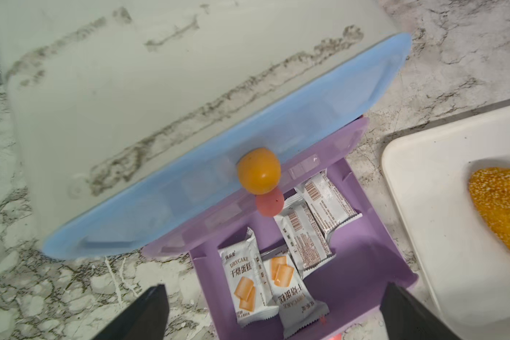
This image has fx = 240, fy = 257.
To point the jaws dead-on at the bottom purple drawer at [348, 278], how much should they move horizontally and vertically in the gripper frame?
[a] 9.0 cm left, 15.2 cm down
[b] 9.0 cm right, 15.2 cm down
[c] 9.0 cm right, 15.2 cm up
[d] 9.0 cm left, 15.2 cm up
b
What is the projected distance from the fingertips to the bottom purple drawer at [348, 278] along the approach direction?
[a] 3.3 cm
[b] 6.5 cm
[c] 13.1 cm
c
